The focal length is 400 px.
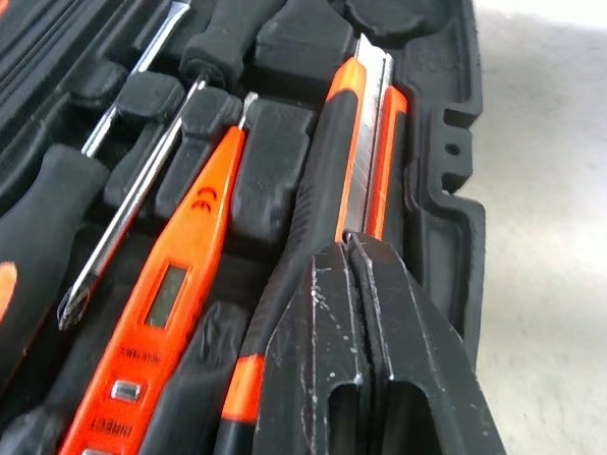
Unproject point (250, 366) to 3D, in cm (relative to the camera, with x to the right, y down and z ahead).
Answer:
(-1.1, 3.0, 8.5)

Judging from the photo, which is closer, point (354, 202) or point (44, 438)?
point (44, 438)

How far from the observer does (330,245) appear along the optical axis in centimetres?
9.7

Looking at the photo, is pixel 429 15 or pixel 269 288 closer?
pixel 269 288

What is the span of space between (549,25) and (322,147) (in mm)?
155

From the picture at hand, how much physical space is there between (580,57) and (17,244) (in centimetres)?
23.0

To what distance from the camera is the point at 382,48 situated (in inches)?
6.09

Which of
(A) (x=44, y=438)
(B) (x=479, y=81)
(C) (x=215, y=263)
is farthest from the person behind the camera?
(B) (x=479, y=81)

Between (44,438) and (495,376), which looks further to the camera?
(495,376)

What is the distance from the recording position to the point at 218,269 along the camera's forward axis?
0.359 ft

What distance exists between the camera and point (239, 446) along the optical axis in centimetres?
7.7

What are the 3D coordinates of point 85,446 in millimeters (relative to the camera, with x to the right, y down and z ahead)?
(-44, 45, 81)

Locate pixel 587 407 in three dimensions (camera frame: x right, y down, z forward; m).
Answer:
(0.077, 0.049, 0.106)

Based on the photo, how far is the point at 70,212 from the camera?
106 mm

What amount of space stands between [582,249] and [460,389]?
105 millimetres

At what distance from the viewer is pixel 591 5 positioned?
20.5 centimetres

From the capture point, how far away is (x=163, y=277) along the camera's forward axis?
0.321 ft

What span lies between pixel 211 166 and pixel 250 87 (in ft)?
0.151

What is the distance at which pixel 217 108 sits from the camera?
12.6 centimetres

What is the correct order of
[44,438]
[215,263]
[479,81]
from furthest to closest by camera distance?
1. [479,81]
2. [215,263]
3. [44,438]

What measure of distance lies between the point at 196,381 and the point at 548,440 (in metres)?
0.091

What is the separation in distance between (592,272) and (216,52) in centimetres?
14.3

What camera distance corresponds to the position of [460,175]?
115 mm
